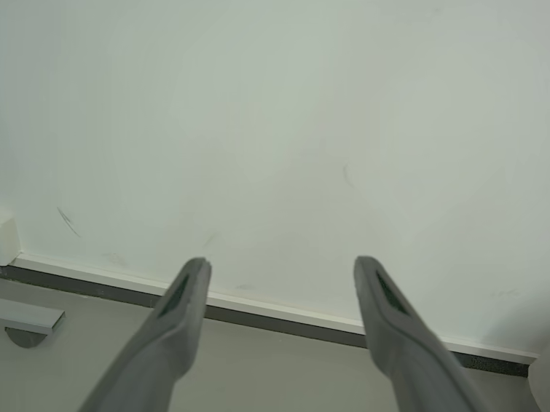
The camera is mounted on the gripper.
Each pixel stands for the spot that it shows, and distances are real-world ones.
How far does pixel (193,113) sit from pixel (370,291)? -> 0.505 metres.
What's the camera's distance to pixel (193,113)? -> 0.546 metres.
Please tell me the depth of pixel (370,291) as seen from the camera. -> 0.089 metres.
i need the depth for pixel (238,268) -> 0.669 metres.
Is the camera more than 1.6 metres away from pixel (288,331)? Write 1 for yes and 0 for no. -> 0
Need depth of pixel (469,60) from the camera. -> 0.490 metres.
